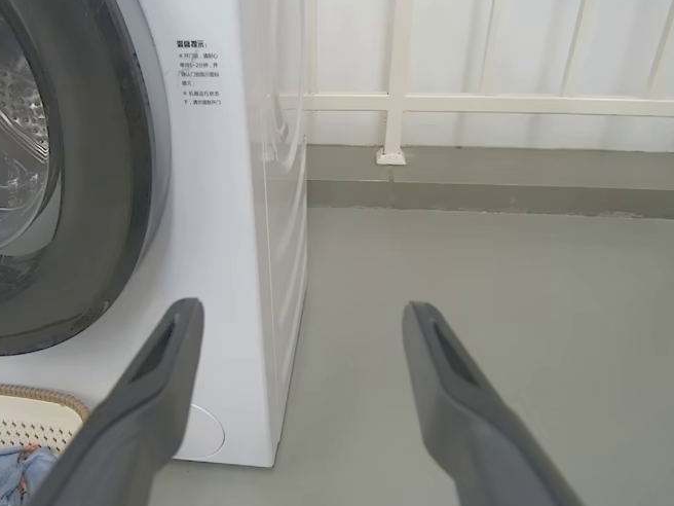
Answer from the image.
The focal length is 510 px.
Question: Let me check the distance from the surface at [531, 67] to the surface at [250, 485]. (in centimetres) Round it. Return JSON.
Answer: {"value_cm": 102}

Question: Let me know the depth of the surface at [477, 87]. (in centimetres) Round it. Return JSON.
Answer: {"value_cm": 117}

Question: What is the depth value of the surface at [531, 67] in centimetres? Round it. Return JSON.
Answer: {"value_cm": 115}

Question: In three-dimensional space, how far apart are the surface at [619, 62] and the surface at [477, 87] in centimetres? Round it. Return JSON.
Answer: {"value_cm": 29}

Question: At what distance from the camera does the surface at [433, 56] appear in centimetres? Round it. Return JSON.
Answer: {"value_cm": 114}

